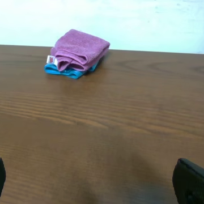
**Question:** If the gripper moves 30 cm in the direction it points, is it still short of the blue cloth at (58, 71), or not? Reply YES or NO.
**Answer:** YES

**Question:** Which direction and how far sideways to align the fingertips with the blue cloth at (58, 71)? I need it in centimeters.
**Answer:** I'd say 7.6 cm left.

